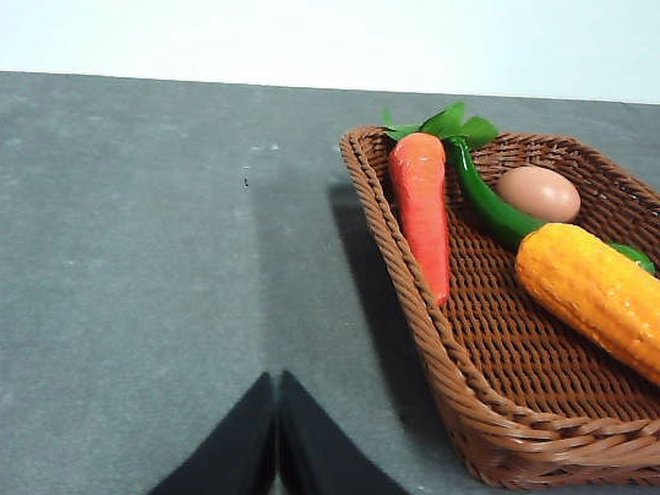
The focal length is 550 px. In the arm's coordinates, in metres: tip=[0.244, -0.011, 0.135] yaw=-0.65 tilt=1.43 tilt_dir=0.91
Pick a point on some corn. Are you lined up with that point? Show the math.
Corn: at (584, 282)
Where the gripper would land if lowered vertically: below the image
Gap right in the image ~ 0.165 m
Gap up in the image ~ 0.155 m
Image right, in the arm's axes = (cos(yaw), sin(yaw)) = (cos(-0.65), sin(-0.65)) = (0.796, -0.605)
Image up, in the arm's axes = (-sin(yaw), cos(yaw)) = (0.605, 0.796)
Move = gap right * image right + gap up * image up = 0.165 * (0.796, -0.605) + 0.155 * (0.605, 0.796) = (0.225, 0.024) m
Goal = tip + move = (0.244, -0.011) + (0.225, 0.024) = (0.469, 0.013) m
Distance to move = sqrt(0.225**2 + 0.024**2) = 0.226 m
Lined up (within 0.02 m)? 0.226 >= 0.02, so no
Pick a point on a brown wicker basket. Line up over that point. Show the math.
Brown wicker basket: at (593, 426)
Where the gripper would land if lowered vertically: below the image
Gap right in the image ~ 0.109 m
Gap up in the image ~ 0.044 m
Image right, in the arm's axes = (cos(yaw), sin(yaw)) = (cos(-0.65), sin(-0.65)) = (0.796, -0.605)
Image up, in the arm's axes = (-sin(yaw), cos(yaw)) = (0.605, 0.796)
Move = gap right * image right + gap up * image up = 0.109 * (0.796, -0.605) + 0.044 * (0.605, 0.796) = (0.113, -0.031) m
Goal = tip + move = (0.244, -0.011) + (0.113, -0.031) = (0.357, -0.042) m
Distance to move = sqrt(0.113**2 + (-0.031)**2) = 0.117 m
Lined up before moving (within 0.02 m)? 0.117 >= 0.02, so no
